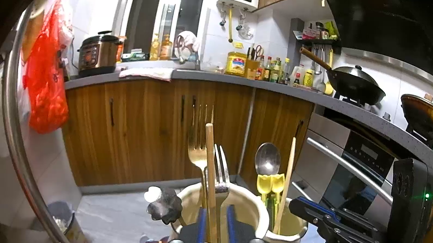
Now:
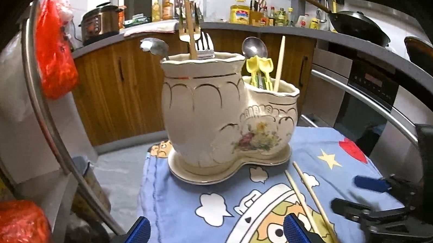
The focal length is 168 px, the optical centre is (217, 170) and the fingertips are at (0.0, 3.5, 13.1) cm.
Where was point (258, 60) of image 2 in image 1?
[269, 180]
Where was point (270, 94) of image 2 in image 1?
[283, 241]
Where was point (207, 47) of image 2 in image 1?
[222, 178]
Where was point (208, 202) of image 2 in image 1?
out of view
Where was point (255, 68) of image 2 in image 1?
[267, 190]
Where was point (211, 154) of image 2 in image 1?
out of view
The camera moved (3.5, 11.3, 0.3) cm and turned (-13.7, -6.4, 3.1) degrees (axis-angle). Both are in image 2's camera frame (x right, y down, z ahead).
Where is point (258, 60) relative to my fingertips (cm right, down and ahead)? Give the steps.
In image 1: (269, 180)
Lens distortion: too large to triangulate
Depth by eye ≈ 19.3 cm
Right of the camera ≈ 5.6 cm
Down from the camera ≈ -15.4 cm
Offset = (right, down, depth) - fingertips = (5.6, -15.4, 19.3) - (0.0, 3.5, 13.1) = (5.6, -18.9, 6.2) cm
Between the fingers? no
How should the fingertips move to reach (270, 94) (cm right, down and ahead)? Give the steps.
In image 1: (283, 241)
Lens distortion: too large to triangulate
Depth by eye ≈ 15.9 cm
Right of the camera ≈ 5.5 cm
Down from the camera ≈ -8.0 cm
Offset = (right, down, depth) - fingertips = (5.5, -8.0, 15.9) - (0.0, 3.5, 13.1) = (5.5, -11.5, 2.8) cm
Between the fingers? no
